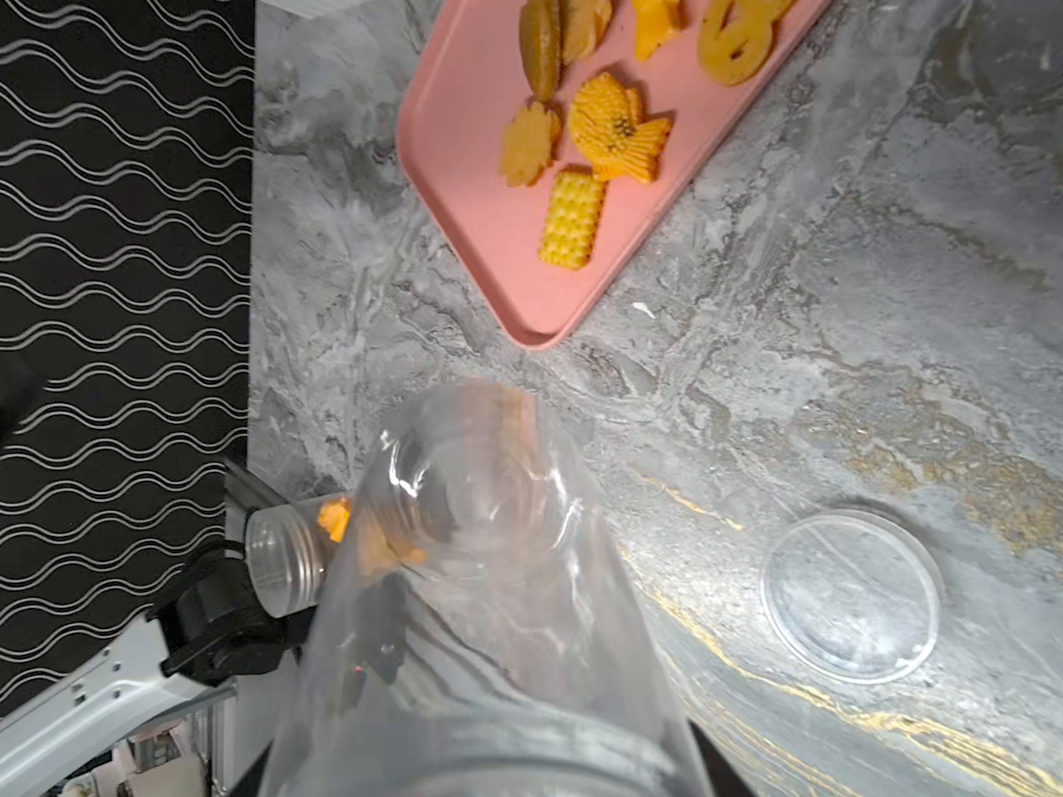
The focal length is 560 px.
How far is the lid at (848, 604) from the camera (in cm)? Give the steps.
Real span ≈ 6.9 cm
Edges: (810, 663), (900, 528)
Apparent span = √((900 - 810)² + (663 - 528)²) = 162 px
Depth = focal length × real span / apparent span = 560 × 6.9 / 162 = 23.9 cm
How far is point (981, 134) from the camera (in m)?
0.197
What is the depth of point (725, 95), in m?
0.254
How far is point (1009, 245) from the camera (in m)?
0.194
